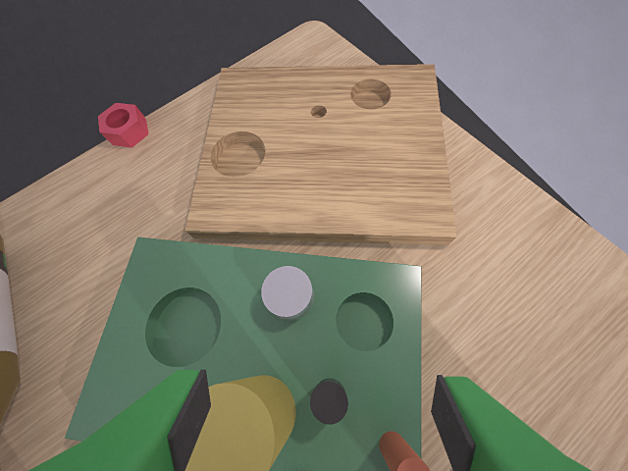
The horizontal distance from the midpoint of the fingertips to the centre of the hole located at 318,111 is 19.5 centimetres.
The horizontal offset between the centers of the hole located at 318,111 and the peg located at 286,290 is 15.2 centimetres.
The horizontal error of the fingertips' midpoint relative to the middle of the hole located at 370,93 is 21.4 centimetres.
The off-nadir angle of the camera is 22°.
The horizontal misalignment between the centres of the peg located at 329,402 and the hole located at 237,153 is 18.0 centimetres.
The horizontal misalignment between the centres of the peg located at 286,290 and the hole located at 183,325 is 6.8 centimetres.
